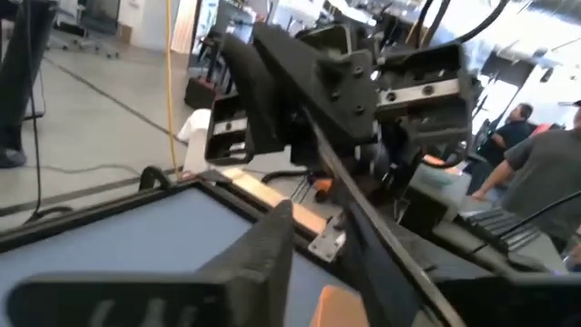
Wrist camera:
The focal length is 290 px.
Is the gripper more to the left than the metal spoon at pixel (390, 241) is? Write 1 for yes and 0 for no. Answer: 1
